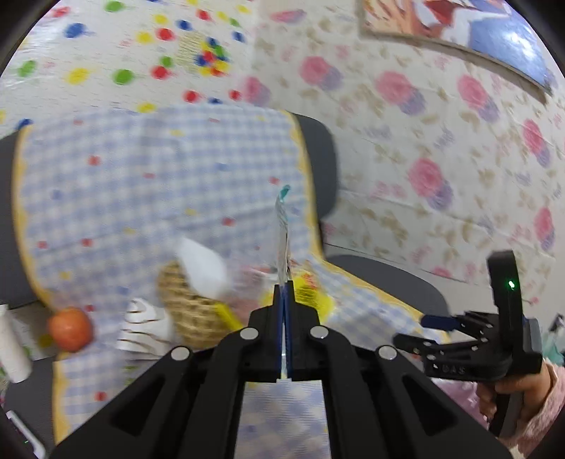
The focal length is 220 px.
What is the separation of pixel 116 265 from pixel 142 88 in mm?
421

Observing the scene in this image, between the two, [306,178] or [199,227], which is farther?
[306,178]

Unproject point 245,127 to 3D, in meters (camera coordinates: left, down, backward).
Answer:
(0.072, -0.218, -0.385)

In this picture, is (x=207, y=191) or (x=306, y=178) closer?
(x=207, y=191)

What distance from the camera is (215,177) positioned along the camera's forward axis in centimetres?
35.3

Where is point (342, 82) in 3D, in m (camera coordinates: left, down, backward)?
(-0.182, -0.471, -0.514)

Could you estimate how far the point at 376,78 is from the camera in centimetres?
46.1

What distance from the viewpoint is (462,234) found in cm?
48.0

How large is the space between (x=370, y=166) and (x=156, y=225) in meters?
0.560

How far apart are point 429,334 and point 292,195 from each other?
38.2cm

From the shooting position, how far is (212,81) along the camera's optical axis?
0.522 m

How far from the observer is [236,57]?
0.555m

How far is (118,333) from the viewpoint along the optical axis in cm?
24.8

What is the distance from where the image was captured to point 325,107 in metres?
0.571

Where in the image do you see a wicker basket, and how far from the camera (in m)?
[186, 306], 0.237 m

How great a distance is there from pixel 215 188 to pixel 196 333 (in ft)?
0.777

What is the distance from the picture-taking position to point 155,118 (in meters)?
0.266

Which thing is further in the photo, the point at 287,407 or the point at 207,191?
the point at 207,191
